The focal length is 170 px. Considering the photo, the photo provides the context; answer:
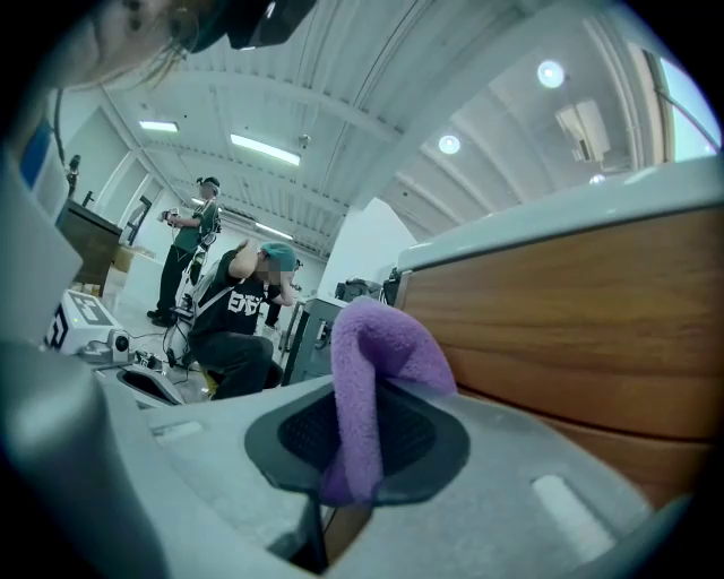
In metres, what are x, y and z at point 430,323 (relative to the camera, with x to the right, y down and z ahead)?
(0.044, 0.023, 0.109)

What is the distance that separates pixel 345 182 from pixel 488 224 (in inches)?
130.02

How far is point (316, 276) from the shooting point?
5.582 metres

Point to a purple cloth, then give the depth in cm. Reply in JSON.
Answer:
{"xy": [373, 374], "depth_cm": 8.0}

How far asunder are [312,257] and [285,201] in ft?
7.151

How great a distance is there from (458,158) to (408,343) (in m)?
6.450

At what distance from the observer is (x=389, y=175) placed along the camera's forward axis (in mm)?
2093

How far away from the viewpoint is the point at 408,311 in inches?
5.25

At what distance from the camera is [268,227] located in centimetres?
469.0

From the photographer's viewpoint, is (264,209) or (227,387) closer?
(227,387)

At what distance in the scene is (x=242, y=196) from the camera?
367.1 cm

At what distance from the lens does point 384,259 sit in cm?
384.1

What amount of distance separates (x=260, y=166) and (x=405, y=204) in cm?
515.6

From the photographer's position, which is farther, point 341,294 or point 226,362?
point 341,294

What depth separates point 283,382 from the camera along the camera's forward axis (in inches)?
53.07

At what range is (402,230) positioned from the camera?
171.97 inches

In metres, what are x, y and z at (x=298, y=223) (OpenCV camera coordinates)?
(-1.949, -1.973, 4.652)

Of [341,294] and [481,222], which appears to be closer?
[481,222]
